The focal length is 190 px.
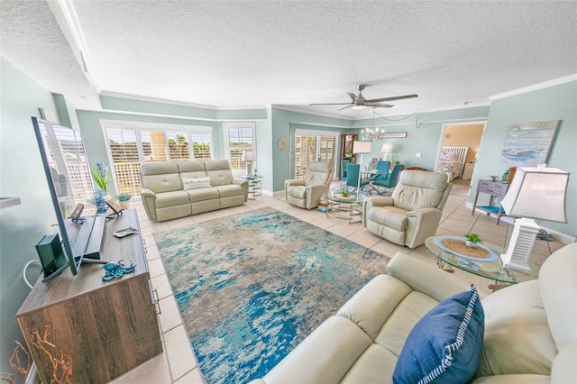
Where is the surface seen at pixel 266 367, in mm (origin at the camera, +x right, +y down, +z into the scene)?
(-144, 1140, 1264)

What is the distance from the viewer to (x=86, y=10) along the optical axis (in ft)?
4.83

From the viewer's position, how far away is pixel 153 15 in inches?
61.7

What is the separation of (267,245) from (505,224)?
441cm

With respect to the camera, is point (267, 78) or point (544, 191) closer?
point (544, 191)

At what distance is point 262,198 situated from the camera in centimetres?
517

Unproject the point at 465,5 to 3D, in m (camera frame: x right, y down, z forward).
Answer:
(1.31, -1.37, 1.43)

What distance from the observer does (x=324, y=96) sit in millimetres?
4027

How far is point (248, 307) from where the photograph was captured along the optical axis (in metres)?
1.73

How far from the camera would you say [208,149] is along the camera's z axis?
5.49 metres

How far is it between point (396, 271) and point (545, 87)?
4.38 m

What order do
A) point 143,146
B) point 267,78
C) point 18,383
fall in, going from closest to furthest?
point 18,383 < point 267,78 < point 143,146

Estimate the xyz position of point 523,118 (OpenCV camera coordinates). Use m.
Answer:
(4.17, -1.31, 3.46)

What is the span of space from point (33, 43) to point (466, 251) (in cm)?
366

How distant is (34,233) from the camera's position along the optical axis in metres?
1.45

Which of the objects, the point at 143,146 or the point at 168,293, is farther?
the point at 143,146

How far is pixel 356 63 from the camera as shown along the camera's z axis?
2439 mm

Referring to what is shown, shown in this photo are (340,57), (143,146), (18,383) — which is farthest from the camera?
(143,146)

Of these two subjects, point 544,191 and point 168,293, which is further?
point 168,293

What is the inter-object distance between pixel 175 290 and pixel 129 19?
2.44 meters

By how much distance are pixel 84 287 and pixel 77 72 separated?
2123mm

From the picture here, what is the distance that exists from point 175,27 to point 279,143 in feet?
11.9

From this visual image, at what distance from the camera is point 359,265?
91.5 inches
